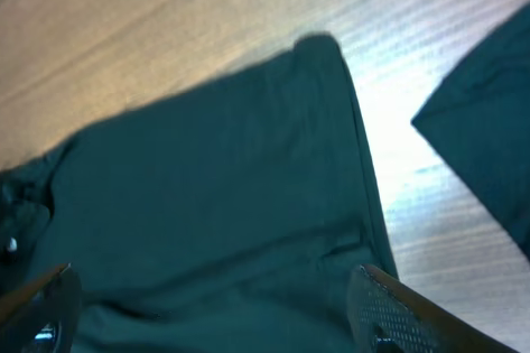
How much approach distance remains between the fingertips and the black garment located at x=202, y=202? Roughly is fine. Say it as you would aloud.
Answer:
Twenty-four centimetres
Relative to my gripper, is the black garment located at x=202, y=202 on the left or the right?
Answer:
Left
